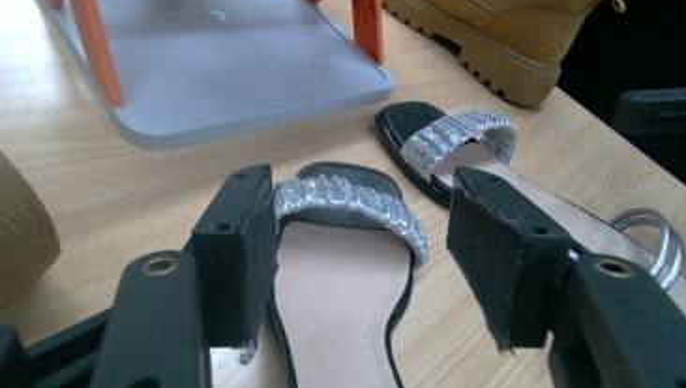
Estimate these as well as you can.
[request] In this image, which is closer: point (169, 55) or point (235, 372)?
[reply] point (235, 372)
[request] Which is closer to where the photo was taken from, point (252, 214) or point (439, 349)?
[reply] point (252, 214)
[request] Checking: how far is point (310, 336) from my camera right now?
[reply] about 17.3cm
